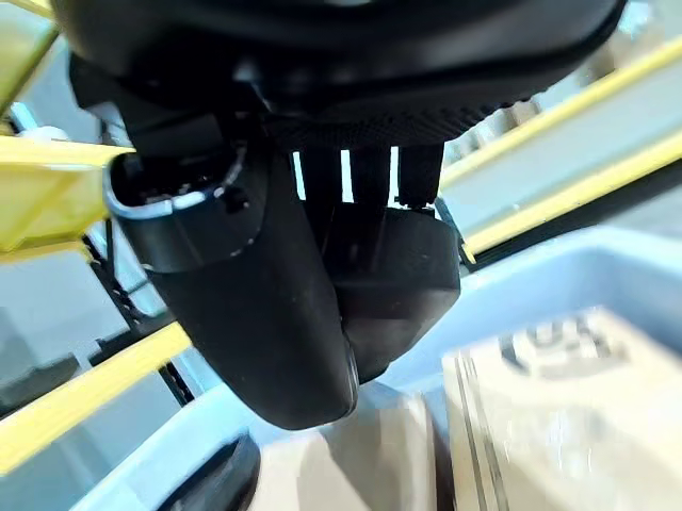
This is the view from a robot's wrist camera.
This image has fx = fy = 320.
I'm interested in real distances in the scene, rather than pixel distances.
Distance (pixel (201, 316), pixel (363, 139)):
5.1 centimeters
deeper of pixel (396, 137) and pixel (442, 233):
pixel (442, 233)
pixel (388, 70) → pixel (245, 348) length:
6.2 centimeters
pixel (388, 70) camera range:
5.3 centimeters
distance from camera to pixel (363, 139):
7.0 centimeters
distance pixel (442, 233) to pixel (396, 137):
5.9 centimeters
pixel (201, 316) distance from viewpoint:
6.6 centimeters
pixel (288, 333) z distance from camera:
7.4 centimeters
